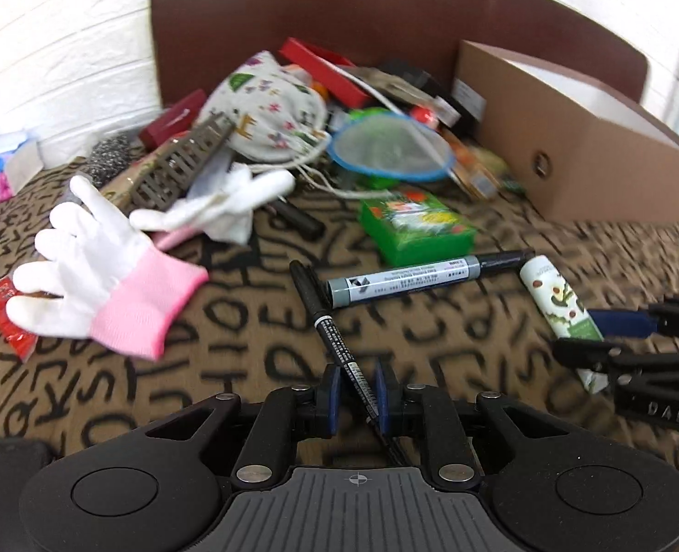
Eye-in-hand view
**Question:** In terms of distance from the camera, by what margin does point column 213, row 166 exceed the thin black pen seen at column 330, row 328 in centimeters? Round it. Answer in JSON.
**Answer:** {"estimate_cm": 10}

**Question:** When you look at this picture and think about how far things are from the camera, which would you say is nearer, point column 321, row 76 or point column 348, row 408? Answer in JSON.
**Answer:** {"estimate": "point column 348, row 408"}

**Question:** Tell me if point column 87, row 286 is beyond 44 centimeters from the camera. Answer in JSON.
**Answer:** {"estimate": false}

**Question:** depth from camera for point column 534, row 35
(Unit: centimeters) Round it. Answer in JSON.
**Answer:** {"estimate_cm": 37}

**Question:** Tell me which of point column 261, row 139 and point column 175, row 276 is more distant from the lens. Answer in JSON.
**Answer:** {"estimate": "point column 261, row 139"}

